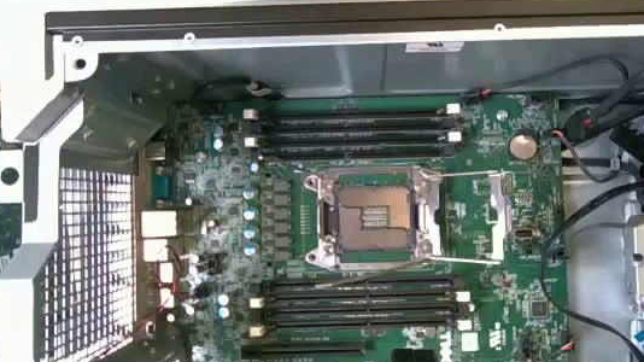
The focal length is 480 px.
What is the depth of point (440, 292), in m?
0.350
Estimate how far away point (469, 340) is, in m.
0.352
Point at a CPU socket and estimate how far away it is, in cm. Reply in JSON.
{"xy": [375, 223], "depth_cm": 35.6}
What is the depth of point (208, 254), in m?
0.355
